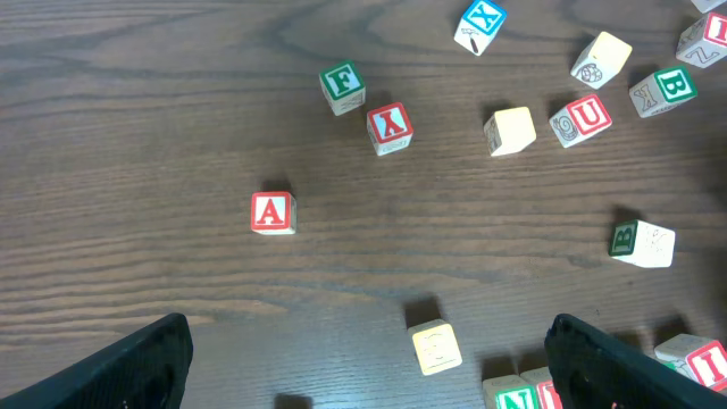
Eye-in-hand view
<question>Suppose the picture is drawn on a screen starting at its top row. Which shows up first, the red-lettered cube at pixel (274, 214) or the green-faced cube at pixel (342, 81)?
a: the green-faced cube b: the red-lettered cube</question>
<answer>a</answer>
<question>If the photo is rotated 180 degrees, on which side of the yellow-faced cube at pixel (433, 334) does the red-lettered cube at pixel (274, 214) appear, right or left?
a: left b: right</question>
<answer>b</answer>
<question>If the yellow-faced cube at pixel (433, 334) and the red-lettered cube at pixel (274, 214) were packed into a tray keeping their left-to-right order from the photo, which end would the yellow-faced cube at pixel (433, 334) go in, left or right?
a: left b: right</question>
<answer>b</answer>
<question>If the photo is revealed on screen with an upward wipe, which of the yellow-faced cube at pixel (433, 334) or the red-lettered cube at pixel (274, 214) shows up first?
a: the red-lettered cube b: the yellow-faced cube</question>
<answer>b</answer>
